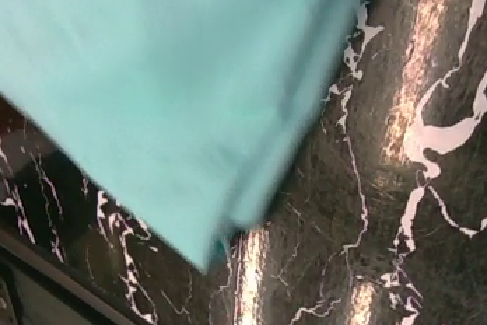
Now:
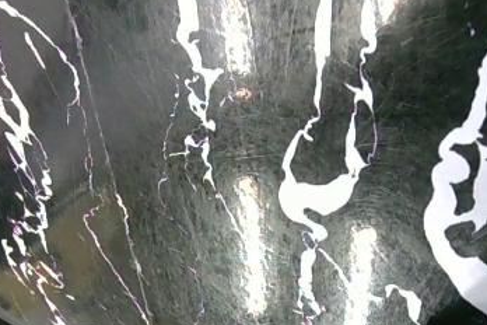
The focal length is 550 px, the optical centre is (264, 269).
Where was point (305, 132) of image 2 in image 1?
[444, 80]
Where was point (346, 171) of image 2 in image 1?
[471, 114]
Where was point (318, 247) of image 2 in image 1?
[428, 184]
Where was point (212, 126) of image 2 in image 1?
[359, 76]
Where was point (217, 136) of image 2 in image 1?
[361, 85]
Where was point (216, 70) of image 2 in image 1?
[377, 28]
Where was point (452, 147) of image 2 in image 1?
out of view
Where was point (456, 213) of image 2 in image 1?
out of view
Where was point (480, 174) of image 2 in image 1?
out of view
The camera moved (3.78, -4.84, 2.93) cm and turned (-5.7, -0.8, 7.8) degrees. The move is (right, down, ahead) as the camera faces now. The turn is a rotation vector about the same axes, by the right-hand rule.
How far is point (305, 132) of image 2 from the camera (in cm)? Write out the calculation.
Same point in image 1: (444, 80)
Lens distortion: small
With the camera's turn undone = (444, 80) rotated by (5.7, 0.8, -7.8) degrees = (428, -9)
Shift in y = -9 - 132 = -141 px
Pixels from centre = -9 - 269 = -278 px
Depth = (focal length * move down - pixels from centre * move ahead) / shift = (550 * (-4.84) - (-278) * 2.93) / (-141) = (-2662 - (-814.54)) / (-141) = -1847.46 / (-141) = 13.1 cm
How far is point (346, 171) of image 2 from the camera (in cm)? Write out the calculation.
Same point in image 1: (471, 114)
Lens distortion: small
With the camera's turn undone = (471, 114) rotated by (5.7, 0.8, -7.8) degrees = (460, 23)
Shift in y = 23 - 171 = -148 px
Pixels from centre = 23 - 269 = -246 px
Depth = (focal length * move down - pixels from centre * move ahead) / shift = (550 * (-4.84) - (-246) * 2.93) / (-148) = (-2662 - (-720.78)) / (-148) = -1941.22 / (-148) = 13.1 cm
